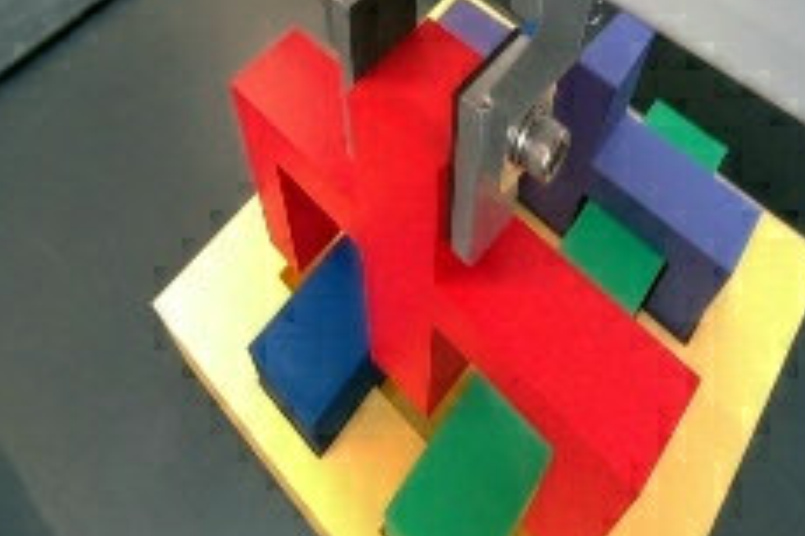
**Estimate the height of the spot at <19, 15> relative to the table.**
1.8 cm

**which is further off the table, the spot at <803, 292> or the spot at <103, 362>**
The spot at <803, 292>

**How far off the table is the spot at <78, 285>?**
0.0 cm

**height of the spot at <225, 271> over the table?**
5.4 cm

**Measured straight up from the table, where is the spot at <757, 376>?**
5.5 cm

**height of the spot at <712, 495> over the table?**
5.4 cm

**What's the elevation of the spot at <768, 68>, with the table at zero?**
23.0 cm

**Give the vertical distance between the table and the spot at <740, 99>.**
4.1 cm

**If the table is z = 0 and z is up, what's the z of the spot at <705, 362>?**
5.4 cm

